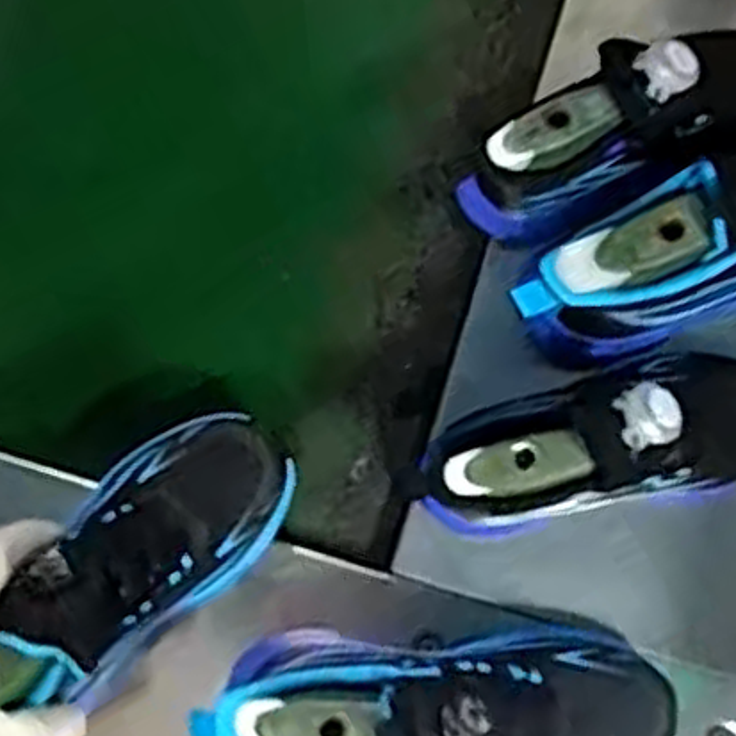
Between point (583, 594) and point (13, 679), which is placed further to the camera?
point (583, 594)

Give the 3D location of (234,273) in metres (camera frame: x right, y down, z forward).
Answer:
(-0.084, -0.060, 0.705)

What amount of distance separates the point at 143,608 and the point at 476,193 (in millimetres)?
287

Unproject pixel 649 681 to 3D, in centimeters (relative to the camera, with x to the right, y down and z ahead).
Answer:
(14.5, 16.1, 58.6)

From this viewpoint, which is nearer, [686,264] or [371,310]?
[686,264]

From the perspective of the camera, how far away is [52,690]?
558mm

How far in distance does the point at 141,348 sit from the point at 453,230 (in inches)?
8.16

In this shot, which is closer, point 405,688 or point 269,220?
point 405,688

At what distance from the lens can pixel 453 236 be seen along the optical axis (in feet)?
2.310

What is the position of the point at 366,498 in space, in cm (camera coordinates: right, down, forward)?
(-0.1, 7.8, 68.7)

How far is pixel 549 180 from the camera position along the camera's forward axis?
61.5 centimetres

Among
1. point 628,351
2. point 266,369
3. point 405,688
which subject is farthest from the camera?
point 266,369

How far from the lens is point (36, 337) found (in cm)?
70.0

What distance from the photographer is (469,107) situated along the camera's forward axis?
714 mm

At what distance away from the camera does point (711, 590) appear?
65.0 centimetres

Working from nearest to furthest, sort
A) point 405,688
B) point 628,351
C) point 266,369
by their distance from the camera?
point 405,688 < point 628,351 < point 266,369

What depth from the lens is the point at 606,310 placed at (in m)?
0.589

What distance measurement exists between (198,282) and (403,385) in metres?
0.144

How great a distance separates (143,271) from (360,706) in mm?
306

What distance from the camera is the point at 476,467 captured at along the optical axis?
1.857 ft

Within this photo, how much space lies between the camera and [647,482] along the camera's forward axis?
1.932 feet

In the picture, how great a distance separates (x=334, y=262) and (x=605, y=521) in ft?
0.751

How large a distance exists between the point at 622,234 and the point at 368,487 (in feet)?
0.749
